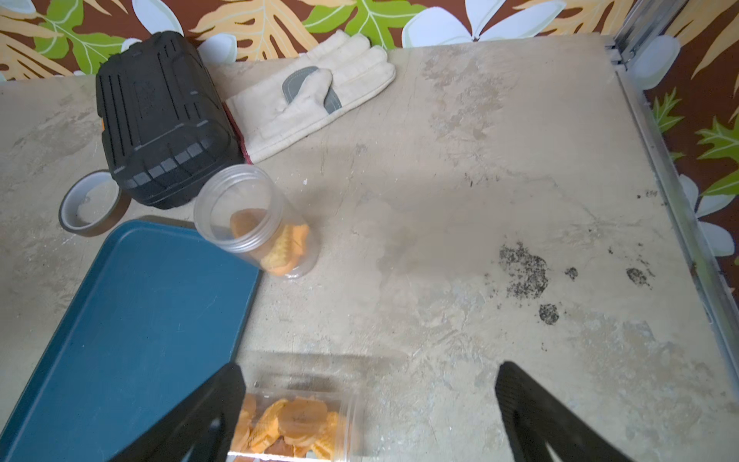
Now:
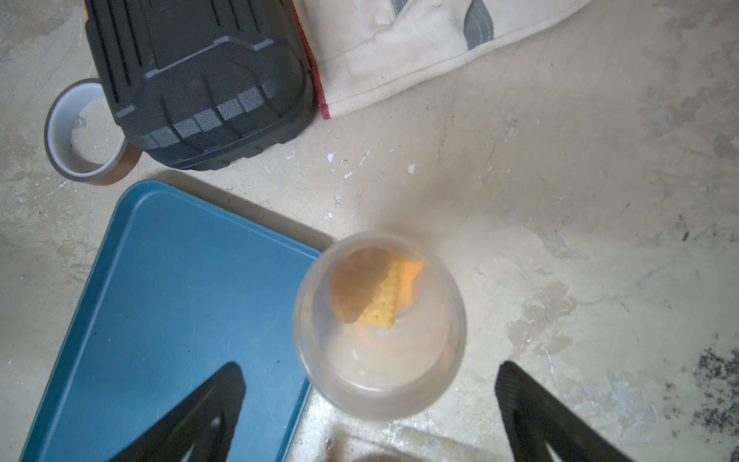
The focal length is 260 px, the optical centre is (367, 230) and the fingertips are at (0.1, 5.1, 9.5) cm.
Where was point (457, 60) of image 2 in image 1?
[324, 120]
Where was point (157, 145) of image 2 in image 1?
[137, 184]
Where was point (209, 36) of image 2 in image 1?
[173, 125]
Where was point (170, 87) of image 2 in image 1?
[148, 152]
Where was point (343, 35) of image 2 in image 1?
[258, 120]
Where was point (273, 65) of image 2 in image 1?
[207, 131]
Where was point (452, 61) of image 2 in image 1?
[321, 121]
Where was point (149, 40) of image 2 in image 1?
[138, 132]
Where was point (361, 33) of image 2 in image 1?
[268, 117]
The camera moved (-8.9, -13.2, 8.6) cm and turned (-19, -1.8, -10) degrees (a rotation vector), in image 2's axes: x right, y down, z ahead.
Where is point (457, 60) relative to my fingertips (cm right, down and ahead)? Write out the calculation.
Same point in image 1: (324, 120)
Lens distortion: small
With the camera's turn undone = (324, 120) rotated by (19, 1.8, 10) degrees = (356, -10)
Shift in x = 356 - 457 = -101 px
Pixels from centre = 356 - 367 = -11 px
Depth = (focal length * move right - pixels from centre * move ahead) / shift = (260 * (-8.9) - (-11) * 8.6) / (-101) = (-2314 - (-94.6)) / (-101) = -2219.4 / (-101) = 22.0 cm
Right of the camera ~ 7.6 cm
Down from the camera ~ -13.4 cm
Offset = (right, down, depth) - fingertips = (7.6, -13.4, 22.0) - (0.1, 5.1, 9.5) = (7.5, -18.5, 12.5) cm
Is that point where the fingertips would close? no
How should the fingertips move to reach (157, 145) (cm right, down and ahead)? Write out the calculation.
Same point in image 1: (137, 184)
Lens distortion: small
With the camera's turn undone = (137, 184) rotated by (19, 1.8, 10) degrees = (138, 43)
Shift in y = 43 - 145 = -102 px
Pixels from centre = 43 - 230 = -187 px
Depth = (focal length * move down - pixels from centre * move ahead) / shift = (260 * (-13.2) - (-187) * 8.6) / (-102) = (-3432 - (-1608.2)) / (-102) = -1823.8 / (-102) = 17.9 cm
Right of the camera ~ -14.6 cm
Down from the camera ~ -5.4 cm
Offset = (right, down, depth) - fingertips = (-14.6, -5.4, 17.9) - (0.1, 5.1, 9.5) = (-14.7, -10.5, 8.4) cm
Is that point where the fingertips would close? no
